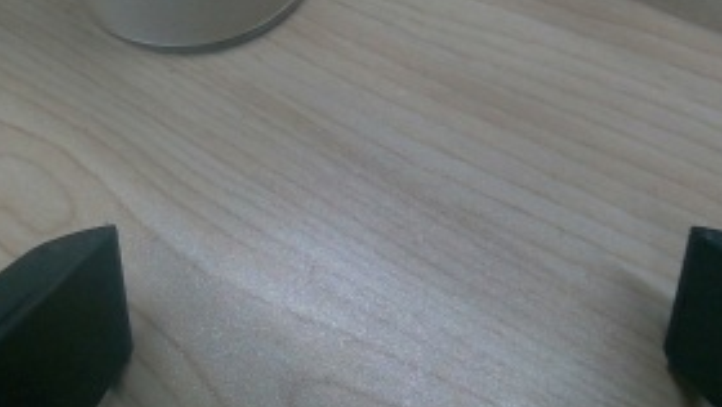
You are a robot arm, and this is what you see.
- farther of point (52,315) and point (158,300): point (158,300)
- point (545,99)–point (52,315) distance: 9 cm
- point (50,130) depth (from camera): 11 cm
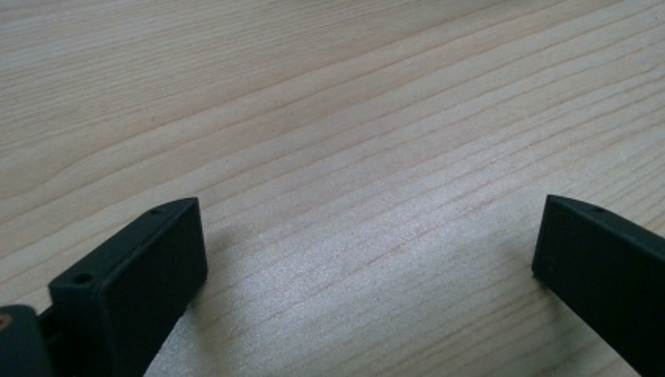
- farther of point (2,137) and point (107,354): point (2,137)
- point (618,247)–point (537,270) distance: 5 cm
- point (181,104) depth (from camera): 17 cm
